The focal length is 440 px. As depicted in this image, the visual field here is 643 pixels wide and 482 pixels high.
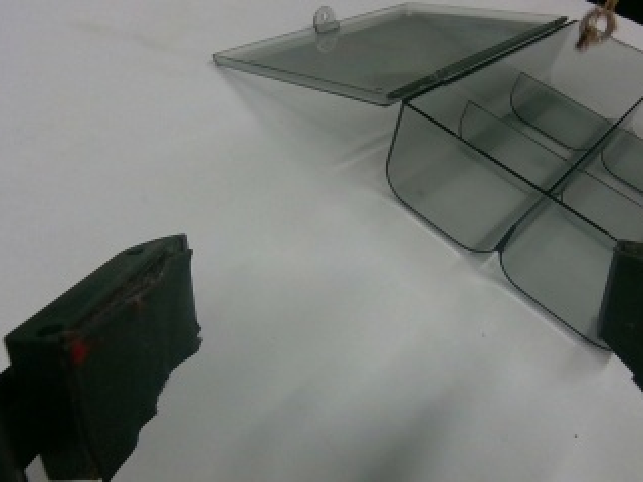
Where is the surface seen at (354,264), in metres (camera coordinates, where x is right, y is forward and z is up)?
(0.013, 0.167, -0.009)

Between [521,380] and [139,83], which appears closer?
[521,380]

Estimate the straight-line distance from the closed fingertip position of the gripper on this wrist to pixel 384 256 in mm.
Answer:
60

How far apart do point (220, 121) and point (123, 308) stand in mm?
162

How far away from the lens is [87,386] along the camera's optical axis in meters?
0.06

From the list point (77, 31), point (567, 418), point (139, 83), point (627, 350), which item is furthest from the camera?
point (77, 31)

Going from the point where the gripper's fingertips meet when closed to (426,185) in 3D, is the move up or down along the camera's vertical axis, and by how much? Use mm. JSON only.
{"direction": "up", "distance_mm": 30}

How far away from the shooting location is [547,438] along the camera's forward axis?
0.13 metres

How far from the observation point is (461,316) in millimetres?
158

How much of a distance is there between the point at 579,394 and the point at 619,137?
0.629 ft

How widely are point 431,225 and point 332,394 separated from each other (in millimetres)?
87

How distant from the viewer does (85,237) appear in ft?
0.53

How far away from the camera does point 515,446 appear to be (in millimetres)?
128

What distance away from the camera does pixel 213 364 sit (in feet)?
0.44

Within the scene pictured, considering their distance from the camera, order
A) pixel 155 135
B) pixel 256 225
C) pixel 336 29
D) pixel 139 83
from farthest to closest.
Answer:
pixel 336 29 → pixel 139 83 → pixel 155 135 → pixel 256 225

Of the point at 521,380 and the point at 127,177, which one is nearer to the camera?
the point at 521,380

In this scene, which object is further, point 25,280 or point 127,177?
point 127,177

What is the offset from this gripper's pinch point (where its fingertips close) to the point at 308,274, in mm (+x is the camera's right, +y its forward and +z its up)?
(-23, 49, -5)

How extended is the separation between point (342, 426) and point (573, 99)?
0.884 feet

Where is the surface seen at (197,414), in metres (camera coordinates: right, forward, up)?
(-0.034, 0.125, -0.049)

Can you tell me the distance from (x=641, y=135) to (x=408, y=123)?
19.6cm

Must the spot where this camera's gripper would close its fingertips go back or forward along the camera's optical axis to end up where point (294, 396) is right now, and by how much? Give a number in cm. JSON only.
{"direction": "forward", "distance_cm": 1.9}

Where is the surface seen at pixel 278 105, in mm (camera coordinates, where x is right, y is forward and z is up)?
(-22, 230, 71)

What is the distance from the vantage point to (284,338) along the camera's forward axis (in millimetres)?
144

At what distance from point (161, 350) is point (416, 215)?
0.437 feet

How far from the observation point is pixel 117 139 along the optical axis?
0.20 metres

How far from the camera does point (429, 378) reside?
14.0cm
